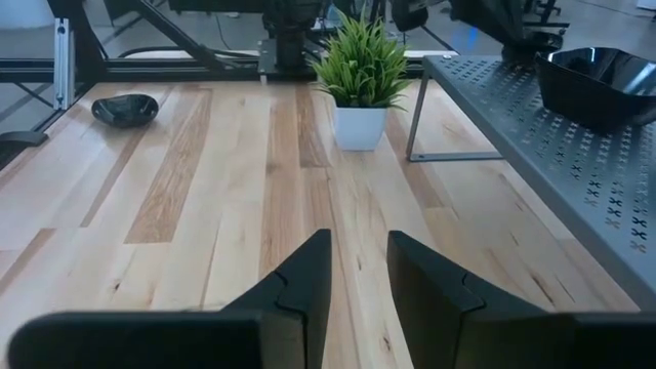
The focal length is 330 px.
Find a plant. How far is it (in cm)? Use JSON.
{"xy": [361, 71], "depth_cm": 38.6}
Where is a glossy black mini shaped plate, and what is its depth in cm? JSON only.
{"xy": [588, 92], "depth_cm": 23.8}
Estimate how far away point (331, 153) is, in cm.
46.4
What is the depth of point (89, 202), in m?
0.370
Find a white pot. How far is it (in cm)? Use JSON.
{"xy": [359, 121], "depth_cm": 43.0}
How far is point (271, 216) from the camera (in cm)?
36.1
